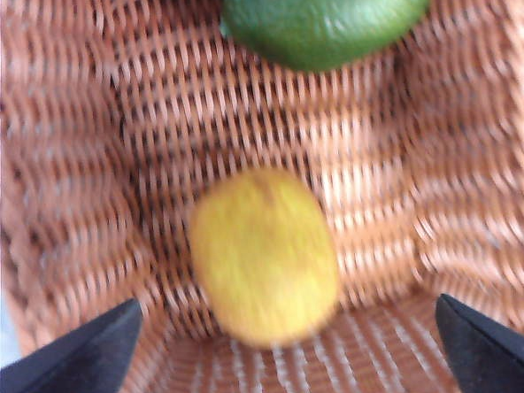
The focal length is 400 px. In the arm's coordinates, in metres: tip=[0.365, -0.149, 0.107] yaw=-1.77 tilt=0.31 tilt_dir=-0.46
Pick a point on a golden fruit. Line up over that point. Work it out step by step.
Golden fruit: pixel (264, 257)
Spot straight below the gripper: (287, 287)
Offset right in the image ≈ -0.008 m
Offset up in the image ≈ 0.012 m
Image right, in the arm's axes = (cos(yaw), sin(yaw)) = (cos(-1.77), sin(-1.77)) = (-0.198, -0.980)
Image up, in the arm's axes = (-sin(yaw), cos(yaw)) = (0.980, -0.198)
Move = offset right × image right + offset up × image up = -0.008 × (-0.198, -0.980) + 0.012 × (0.980, -0.198) = (0.013, 0.005) m
New position = tip + move = (0.365, -0.149) + (0.013, 0.005) = (0.378, -0.144) m
Length of the move = √(0.013² + 0.005²) = 0.014 m
Already lined up (within 0.02 m)? 0.014 < 0.02, so yes
